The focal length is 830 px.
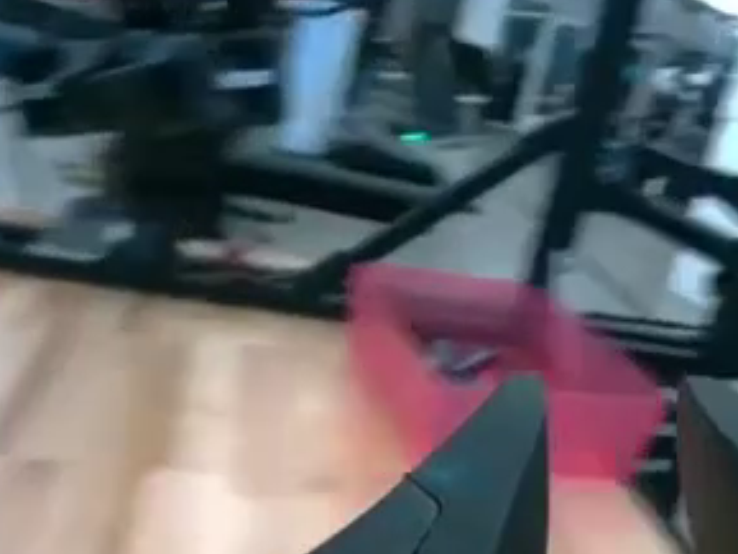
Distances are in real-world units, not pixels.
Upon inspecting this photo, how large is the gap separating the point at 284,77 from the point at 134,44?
0.10 m

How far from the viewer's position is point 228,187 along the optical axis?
30.54 inches

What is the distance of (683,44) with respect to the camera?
3.74 metres

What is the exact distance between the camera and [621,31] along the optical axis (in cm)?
71.8

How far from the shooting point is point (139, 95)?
55.9cm

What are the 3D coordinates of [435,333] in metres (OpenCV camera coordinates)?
(0.064, 0.052, 0.780)

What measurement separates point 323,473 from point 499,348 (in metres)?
0.30

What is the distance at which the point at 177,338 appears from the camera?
68.1 centimetres

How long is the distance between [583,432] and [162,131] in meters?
0.35

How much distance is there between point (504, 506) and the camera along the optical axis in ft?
0.23

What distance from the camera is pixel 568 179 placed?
769mm

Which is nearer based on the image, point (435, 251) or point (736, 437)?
point (736, 437)

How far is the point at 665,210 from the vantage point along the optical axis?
0.81 m

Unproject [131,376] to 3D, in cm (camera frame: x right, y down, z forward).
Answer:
(-15.6, 6.7, 60.5)

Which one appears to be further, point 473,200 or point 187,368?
point 473,200

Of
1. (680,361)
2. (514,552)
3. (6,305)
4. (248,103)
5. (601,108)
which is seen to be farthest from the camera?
(680,361)

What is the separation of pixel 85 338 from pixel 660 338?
1.865 ft

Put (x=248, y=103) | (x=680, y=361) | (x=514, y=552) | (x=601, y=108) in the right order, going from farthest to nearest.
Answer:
(x=680, y=361)
(x=601, y=108)
(x=248, y=103)
(x=514, y=552)

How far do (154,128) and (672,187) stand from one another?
1.741ft

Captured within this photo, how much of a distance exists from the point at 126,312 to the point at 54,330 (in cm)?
7.0

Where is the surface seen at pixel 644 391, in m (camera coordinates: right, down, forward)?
(0.203, 0.086, 0.588)

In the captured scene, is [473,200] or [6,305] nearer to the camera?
[6,305]

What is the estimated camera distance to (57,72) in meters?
0.60
